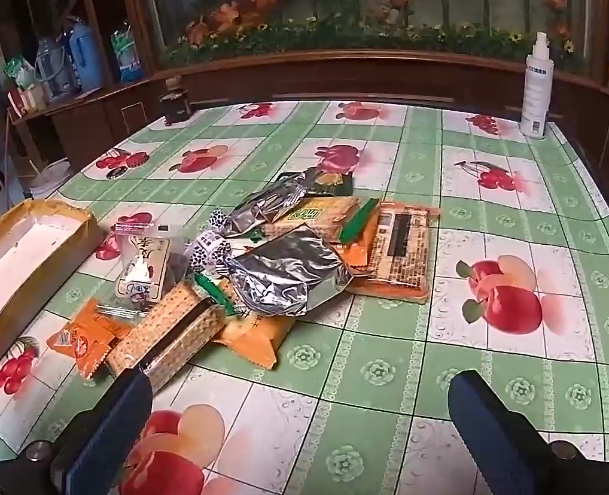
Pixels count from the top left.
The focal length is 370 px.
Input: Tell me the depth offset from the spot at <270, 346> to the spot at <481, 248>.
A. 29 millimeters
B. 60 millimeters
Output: B
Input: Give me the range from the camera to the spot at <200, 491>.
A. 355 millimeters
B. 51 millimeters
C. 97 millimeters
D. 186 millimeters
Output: D
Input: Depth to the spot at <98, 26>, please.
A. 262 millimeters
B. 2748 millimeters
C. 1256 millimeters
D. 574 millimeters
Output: C
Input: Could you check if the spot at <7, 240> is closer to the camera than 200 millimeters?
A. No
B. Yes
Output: A
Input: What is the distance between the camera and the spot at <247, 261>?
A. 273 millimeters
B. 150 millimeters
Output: A
